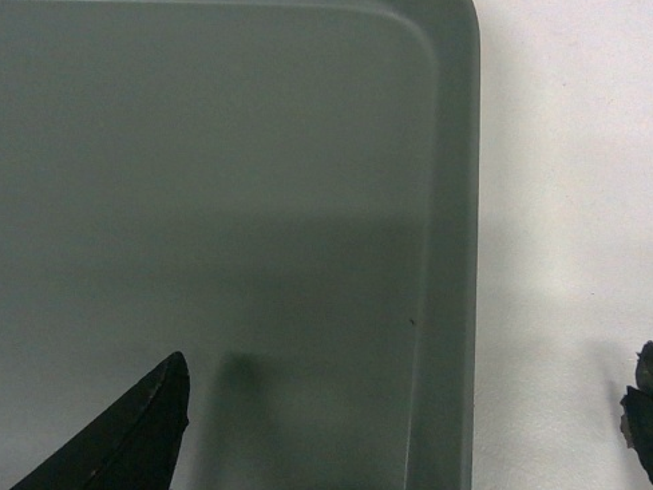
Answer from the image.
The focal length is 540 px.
<question>Any tray in view?</question>
<answer>Yes.</answer>
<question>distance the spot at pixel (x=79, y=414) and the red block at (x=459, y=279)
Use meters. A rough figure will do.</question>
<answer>Not in the image.</answer>
